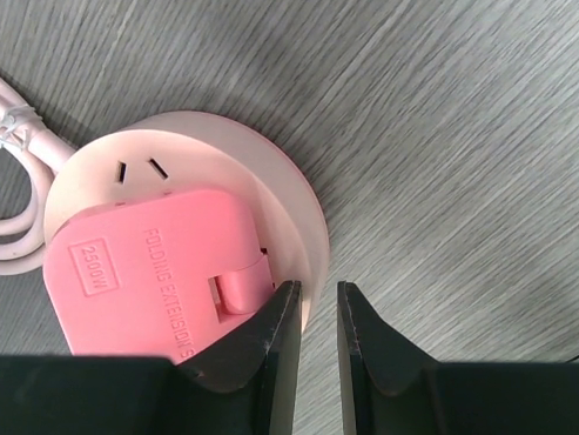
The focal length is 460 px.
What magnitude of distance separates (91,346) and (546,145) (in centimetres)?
15.6

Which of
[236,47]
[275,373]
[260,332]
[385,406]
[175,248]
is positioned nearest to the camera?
[385,406]

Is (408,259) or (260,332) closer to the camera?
(260,332)

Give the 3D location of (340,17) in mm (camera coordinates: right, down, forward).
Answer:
(16, -62, 145)

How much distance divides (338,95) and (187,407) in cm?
13.3

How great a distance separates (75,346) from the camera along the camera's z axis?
0.430ft

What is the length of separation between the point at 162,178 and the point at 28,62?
0.076 metres

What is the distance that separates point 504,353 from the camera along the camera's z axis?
196mm

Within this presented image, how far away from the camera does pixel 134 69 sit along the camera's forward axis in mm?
168

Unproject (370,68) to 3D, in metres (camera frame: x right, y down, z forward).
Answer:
(0.027, -0.048, 0.150)

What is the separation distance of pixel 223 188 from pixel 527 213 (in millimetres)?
109

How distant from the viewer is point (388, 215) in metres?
0.175

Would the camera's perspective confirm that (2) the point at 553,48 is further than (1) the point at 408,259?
No

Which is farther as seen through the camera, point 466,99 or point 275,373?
point 466,99

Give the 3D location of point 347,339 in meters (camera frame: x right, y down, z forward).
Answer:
(0.012, 0.025, 0.095)

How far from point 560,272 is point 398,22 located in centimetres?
11.2

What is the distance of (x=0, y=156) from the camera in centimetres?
20.0

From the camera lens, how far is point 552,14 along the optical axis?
131mm

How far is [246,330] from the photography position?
0.326 feet

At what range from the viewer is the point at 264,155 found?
0.153 metres

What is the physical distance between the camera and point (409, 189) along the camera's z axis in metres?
0.168

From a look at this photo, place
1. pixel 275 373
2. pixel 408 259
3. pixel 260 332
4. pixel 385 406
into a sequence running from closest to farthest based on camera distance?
pixel 385 406 → pixel 275 373 → pixel 260 332 → pixel 408 259

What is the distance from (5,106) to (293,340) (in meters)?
0.143
